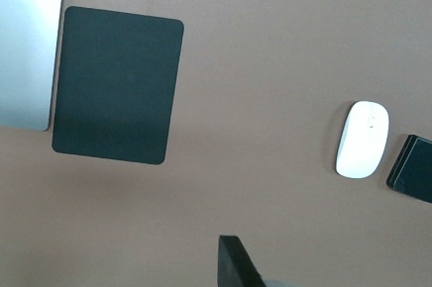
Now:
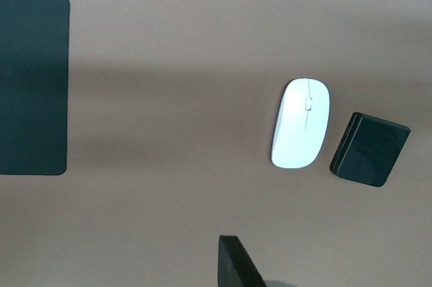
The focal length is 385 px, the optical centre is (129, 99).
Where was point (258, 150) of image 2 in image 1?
[324, 159]
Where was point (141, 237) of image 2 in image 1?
[218, 226]
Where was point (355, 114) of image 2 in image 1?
[411, 136]
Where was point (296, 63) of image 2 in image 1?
[361, 88]
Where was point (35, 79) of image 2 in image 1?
[150, 84]
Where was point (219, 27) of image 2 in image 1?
[298, 54]
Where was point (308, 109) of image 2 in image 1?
[370, 126]
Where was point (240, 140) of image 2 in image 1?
[309, 149]
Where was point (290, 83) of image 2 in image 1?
[355, 104]
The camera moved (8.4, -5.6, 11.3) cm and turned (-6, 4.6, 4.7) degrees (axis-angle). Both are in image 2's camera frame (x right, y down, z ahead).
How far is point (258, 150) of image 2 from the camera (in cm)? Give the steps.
In image 1: (324, 159)
Lens distortion: small
Without the rotation = (324, 159) rotated by (6, -4.6, -4.7) degrees = (288, 103)
Parallax in y = 103 − 150 = -47 px
Pixels from centre = 103 − 99 = 4 px
Depth = (focal length × move down − pixels from centre × move ahead) ÷ parallax = (385 × (-5.6) − 4 × 11.3) ÷ (-47) = (-2156 − 45.2) ÷ (-47) = -2201.2 ÷ (-47) = 46.8 cm
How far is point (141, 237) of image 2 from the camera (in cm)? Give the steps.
In image 1: (218, 226)
Lens distortion: small
Without the rotation = (218, 226) rotated by (6, -4.6, -4.7) degrees = (192, 175)
Parallax in y = 175 − 237 = -62 px
Pixels from centre = 175 − 99 = 76 px
Depth = (focal length × move down − pixels from centre × move ahead) ÷ parallax = (385 × (-5.6) − 76 × 11.3) ÷ (-62) = (-2156 − 858.8) ÷ (-62) = -3014.8 ÷ (-62) = 48.6 cm
